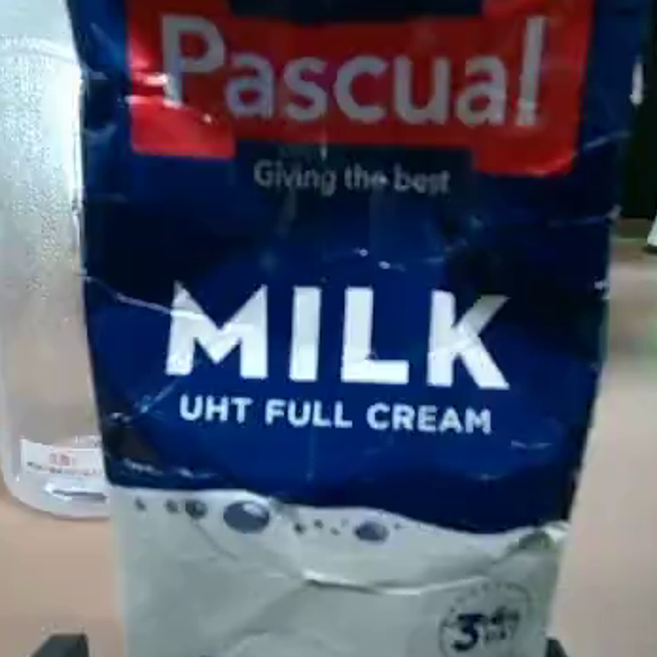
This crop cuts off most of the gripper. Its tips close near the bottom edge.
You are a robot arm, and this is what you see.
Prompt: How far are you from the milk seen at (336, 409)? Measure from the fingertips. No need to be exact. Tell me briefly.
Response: About 8 cm straight-line.

